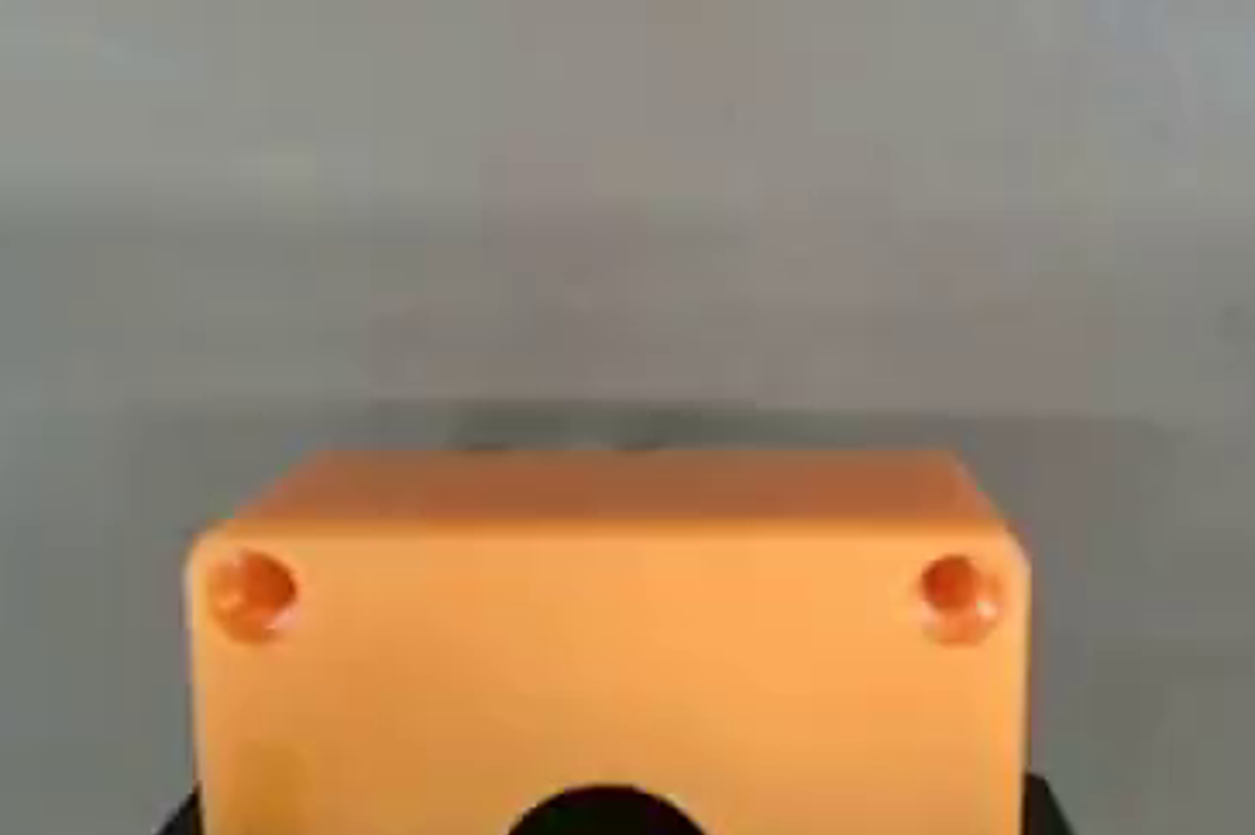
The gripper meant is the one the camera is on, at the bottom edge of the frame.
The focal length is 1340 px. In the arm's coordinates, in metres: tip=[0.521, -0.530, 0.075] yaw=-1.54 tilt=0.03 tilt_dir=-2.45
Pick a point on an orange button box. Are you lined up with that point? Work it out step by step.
Orange button box: at (606, 764)
Spot straight below the gripper: (636, 805)
Offset right in the picture ≈ -0.001 m
Offset up in the picture ≈ 0.020 m
Picture right, in the arm's axes = (cos(yaw), sin(yaw)) = (cos(-1.54), sin(-1.54)) = (0.031, -1.000)
Picture up, in the arm's axes = (-sin(yaw), cos(yaw)) = (1.000, 0.031)
Move = offset right × picture right + offset up × picture up = -0.001 × (0.031, -1.000) + 0.020 × (1.000, 0.031) = (0.020, 0.002) m
Target = tip + move = (0.521, -0.530) + (0.020, 0.002) = (0.541, -0.528) m
Distance to move = √(0.020² + 0.002²) = 0.02010 m
Lined up (within 0.02 m)? 0.02010 ≥ 0.02, so no
